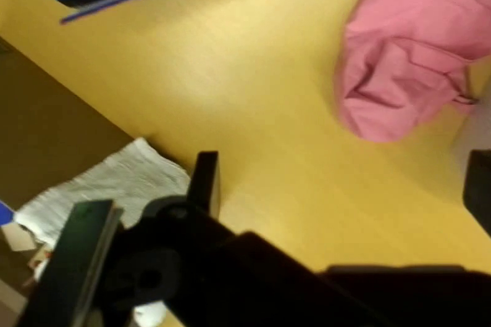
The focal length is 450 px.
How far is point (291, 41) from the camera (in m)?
0.65
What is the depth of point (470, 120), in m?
0.61
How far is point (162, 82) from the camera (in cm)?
70.6
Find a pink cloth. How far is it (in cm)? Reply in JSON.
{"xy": [428, 23], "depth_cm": 57.1}
